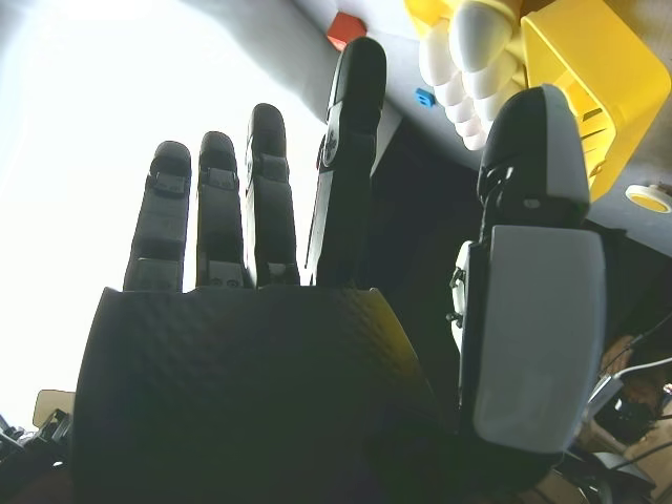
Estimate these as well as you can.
The depth of the point at <565, 29> is 8 inches.
Between the point at <565, 29> and the point at <345, 27>, the distance is 11 inches.
Between the point at <566, 51> and the point at <442, 39>, the greater distance from the camera belongs to the point at <442, 39>.
The camera sees the point at <602, 47> at a depth of 8 inches.
The point at <636, 40> lies at roughly 8 inches from the camera.
In camera coordinates, the point at <345, 27> has a depth of 16 inches.
